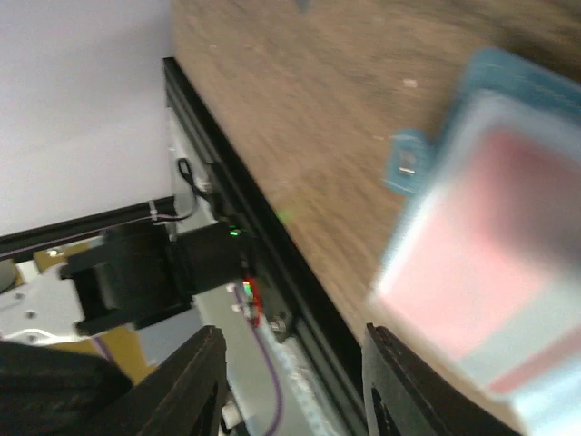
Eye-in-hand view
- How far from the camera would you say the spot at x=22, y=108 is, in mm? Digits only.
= 460
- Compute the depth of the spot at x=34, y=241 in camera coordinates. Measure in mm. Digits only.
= 617
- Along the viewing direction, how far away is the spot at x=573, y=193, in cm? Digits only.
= 8.7
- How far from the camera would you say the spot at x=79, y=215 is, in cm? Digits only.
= 64.2
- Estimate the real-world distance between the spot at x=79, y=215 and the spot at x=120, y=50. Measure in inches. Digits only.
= 12.7
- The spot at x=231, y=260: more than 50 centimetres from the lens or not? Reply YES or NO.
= NO
